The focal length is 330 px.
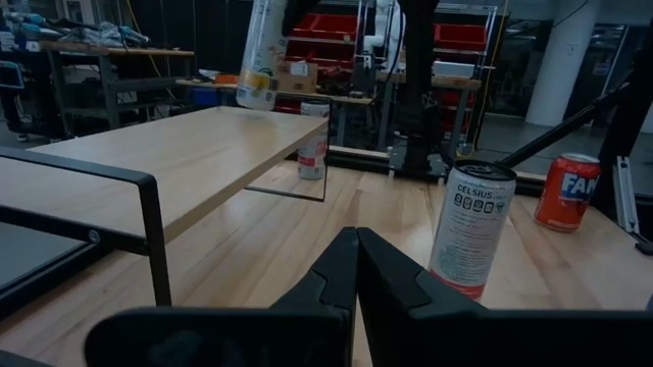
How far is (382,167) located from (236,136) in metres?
0.44

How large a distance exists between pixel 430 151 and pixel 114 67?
3.39 m

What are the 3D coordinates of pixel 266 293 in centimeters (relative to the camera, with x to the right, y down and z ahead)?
(-6.7, 11.5, 35.6)

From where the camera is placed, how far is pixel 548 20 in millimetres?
3834

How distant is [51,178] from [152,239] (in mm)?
128

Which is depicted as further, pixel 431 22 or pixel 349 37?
pixel 349 37

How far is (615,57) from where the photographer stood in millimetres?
3825

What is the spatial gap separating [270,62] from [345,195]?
274 millimetres

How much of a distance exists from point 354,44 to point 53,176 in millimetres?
3290

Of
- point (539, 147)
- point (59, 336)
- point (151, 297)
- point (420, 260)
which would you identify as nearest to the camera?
point (59, 336)

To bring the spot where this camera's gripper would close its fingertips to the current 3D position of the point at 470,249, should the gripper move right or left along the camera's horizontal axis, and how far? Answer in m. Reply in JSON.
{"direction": "right", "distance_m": 0.121}

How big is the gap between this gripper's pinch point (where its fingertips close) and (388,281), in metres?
0.04

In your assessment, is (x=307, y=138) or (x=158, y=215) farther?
(x=307, y=138)

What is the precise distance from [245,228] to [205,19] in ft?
12.30

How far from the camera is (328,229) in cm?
49.7

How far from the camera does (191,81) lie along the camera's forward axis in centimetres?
302.3

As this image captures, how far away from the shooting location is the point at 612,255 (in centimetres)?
48.4

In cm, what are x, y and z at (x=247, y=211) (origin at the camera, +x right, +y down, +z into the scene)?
(-13.1, 4.0, 53.2)

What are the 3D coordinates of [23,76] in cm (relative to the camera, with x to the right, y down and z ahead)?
(-270.6, -97.4, 290.6)

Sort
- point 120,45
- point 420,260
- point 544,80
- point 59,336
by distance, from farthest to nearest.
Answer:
point 544,80 → point 120,45 → point 420,260 → point 59,336

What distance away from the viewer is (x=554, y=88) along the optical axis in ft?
12.90

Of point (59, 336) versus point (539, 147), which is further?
point (539, 147)

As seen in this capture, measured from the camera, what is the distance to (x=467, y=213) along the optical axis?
0.29 m

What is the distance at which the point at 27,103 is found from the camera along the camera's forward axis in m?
3.02

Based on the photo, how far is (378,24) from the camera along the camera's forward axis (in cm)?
267.0

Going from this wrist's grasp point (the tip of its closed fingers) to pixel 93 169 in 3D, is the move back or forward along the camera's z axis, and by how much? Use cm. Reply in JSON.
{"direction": "forward", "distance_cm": 5.7}

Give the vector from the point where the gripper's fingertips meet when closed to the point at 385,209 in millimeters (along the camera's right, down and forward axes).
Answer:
(88, 21, 468)
